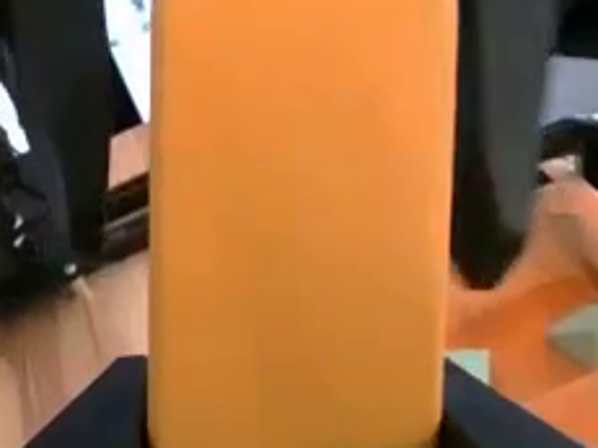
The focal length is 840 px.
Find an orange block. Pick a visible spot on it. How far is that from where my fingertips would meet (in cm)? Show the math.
Where the fingertips would meet: at (269, 388), depth ≈ 10.9 cm
Orange block: at (301, 177), depth ≈ 8.3 cm
Ahead = object depth - fingertip depth = 8.3 - 10.9 = -2.6 cm
Right of the fingertips ≈ 0.1 cm
Down from the fingertips ≈ -2.5 cm
Straight-line distance = √(ahead² + right² + down²) = √((-2.6)² + 0.1² + (-2.5)²) = 3.6 cm
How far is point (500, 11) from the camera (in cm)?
10.6
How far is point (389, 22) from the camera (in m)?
0.081
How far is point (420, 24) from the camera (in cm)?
8.1
